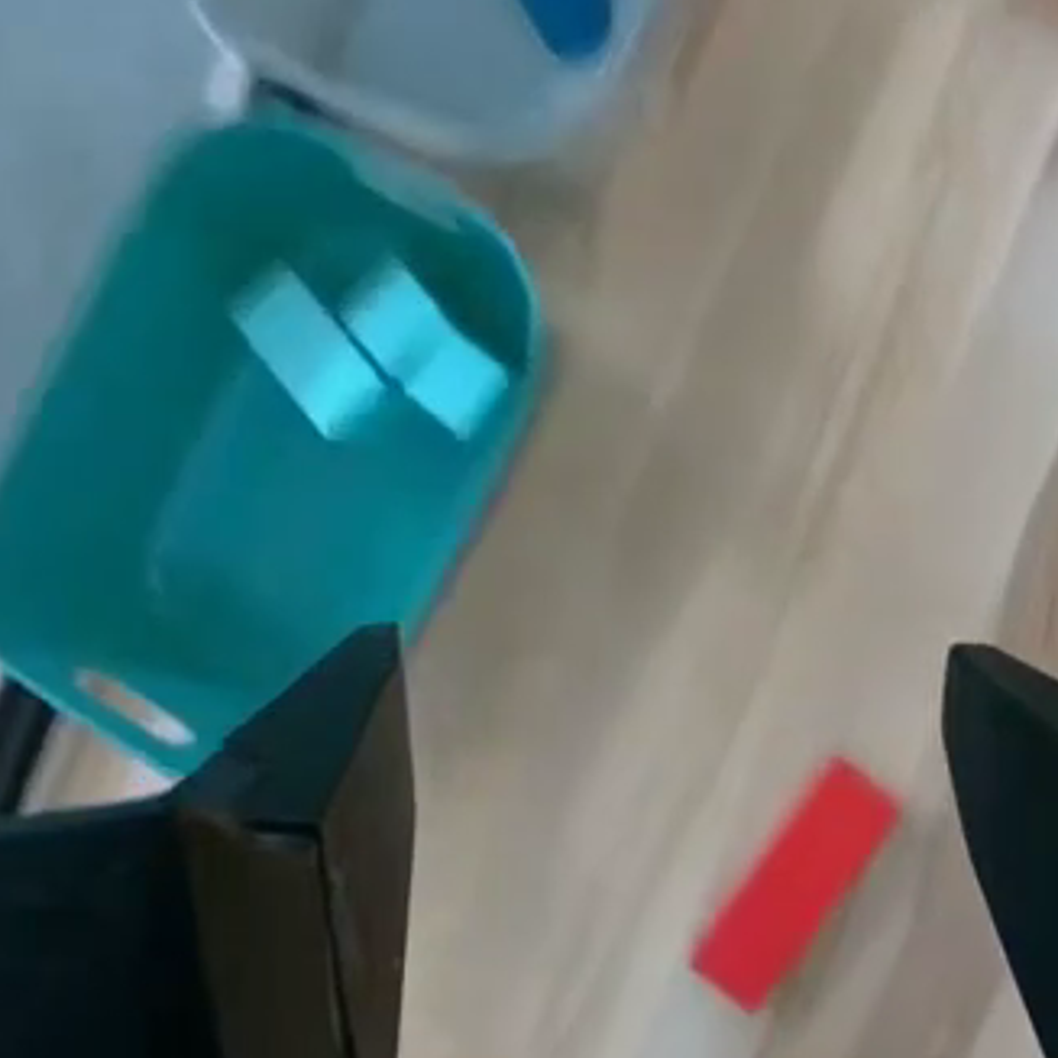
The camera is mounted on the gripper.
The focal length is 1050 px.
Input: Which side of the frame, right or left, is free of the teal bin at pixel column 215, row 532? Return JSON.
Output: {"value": "right"}
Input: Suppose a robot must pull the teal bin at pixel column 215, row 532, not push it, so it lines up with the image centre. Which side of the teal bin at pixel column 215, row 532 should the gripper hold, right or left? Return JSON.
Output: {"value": "right"}
